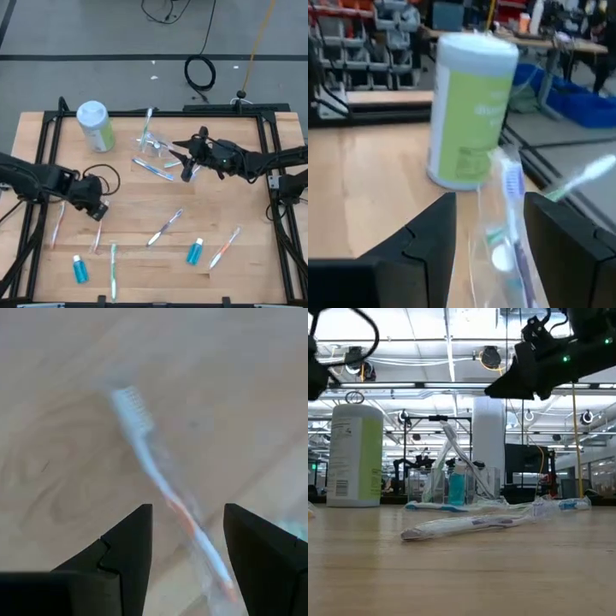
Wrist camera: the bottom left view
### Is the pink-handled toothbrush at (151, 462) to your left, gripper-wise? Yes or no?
Yes.

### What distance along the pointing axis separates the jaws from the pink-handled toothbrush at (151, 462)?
Around 7.1 cm.

